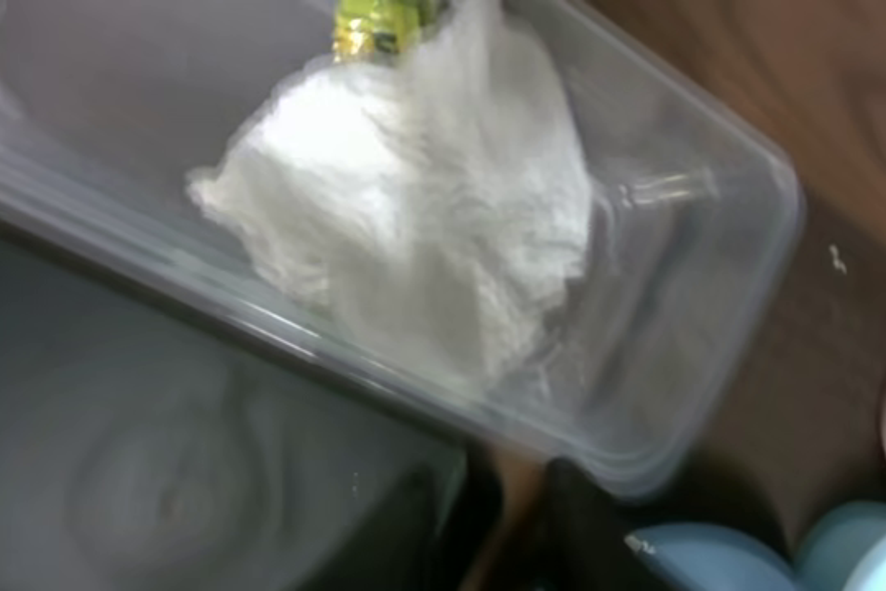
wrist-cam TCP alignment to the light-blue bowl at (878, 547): 21.8 centimeters right, then 17.9 centimeters down
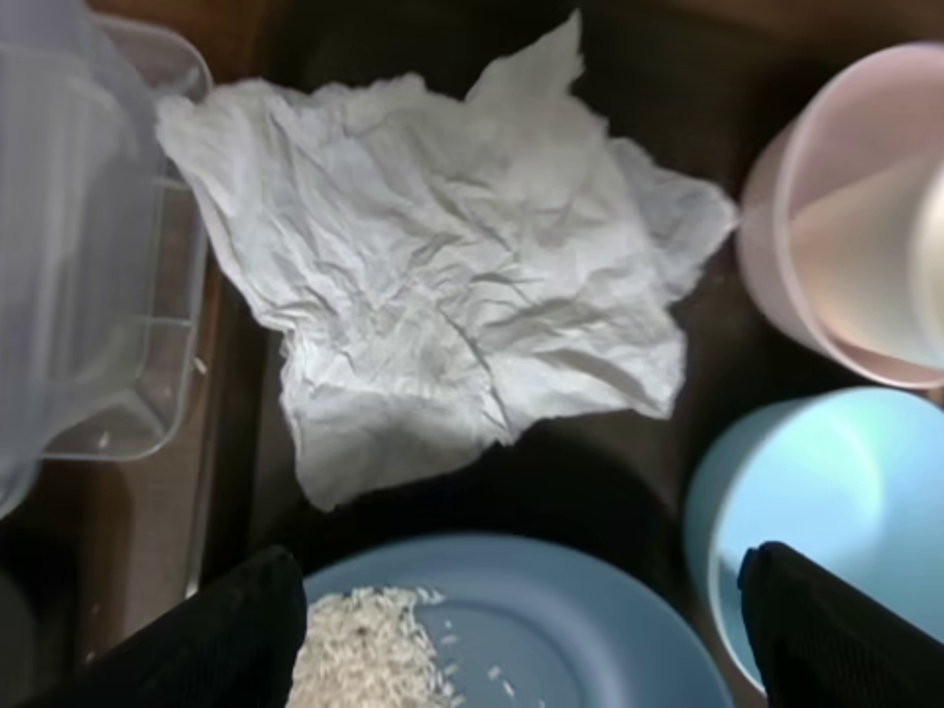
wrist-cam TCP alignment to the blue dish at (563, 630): 1.8 centimeters right, then 13.0 centimeters down
